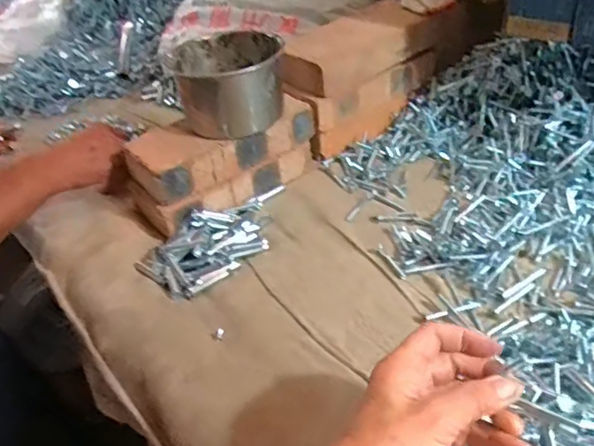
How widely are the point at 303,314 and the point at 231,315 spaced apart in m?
0.080

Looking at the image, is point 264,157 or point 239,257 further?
point 264,157

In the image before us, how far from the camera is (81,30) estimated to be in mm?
1389

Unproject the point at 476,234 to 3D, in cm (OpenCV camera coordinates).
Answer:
(19.5, 1.3, 59.0)

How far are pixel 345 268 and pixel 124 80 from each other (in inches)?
28.35

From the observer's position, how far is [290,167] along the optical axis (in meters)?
0.767

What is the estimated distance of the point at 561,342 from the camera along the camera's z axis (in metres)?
0.466

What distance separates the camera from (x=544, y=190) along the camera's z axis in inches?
25.65

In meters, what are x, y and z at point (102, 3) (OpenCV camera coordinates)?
(-0.499, -0.560, 1.391)

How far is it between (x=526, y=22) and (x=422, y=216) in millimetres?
274

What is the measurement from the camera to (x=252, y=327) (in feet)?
1.813

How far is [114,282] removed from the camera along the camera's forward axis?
62.8 cm

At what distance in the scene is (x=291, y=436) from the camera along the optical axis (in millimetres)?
464

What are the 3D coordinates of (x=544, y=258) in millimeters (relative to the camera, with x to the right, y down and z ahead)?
(260, 38, 571)

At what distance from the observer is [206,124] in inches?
27.50

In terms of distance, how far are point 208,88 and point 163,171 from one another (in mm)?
118

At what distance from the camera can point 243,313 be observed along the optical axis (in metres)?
0.573

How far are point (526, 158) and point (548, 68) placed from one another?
0.441 ft

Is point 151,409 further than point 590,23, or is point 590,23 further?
point 590,23

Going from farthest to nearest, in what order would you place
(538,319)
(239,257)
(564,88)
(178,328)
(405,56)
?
(405,56)
(564,88)
(239,257)
(178,328)
(538,319)

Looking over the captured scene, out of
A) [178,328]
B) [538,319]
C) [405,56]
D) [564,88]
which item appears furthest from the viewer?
[405,56]

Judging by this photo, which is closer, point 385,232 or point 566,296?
point 566,296

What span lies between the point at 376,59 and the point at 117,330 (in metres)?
0.502
